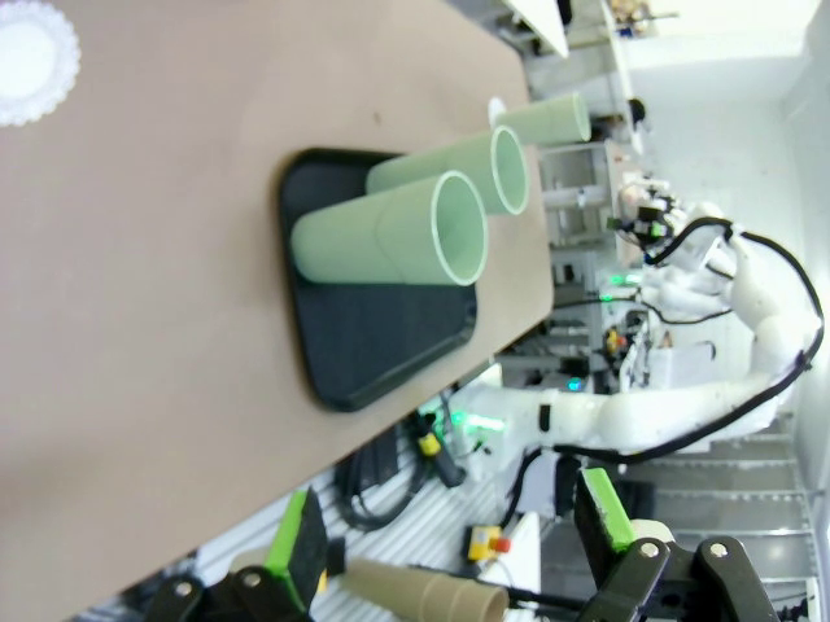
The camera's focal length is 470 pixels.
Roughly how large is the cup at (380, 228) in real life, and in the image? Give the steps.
Real size: about 17.0 cm
Edges: (293, 228), (485, 228)
Size in the image = 485 - 293 = 192 px
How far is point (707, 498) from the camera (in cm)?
356.3
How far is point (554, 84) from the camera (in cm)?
323.7
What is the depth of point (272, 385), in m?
0.40
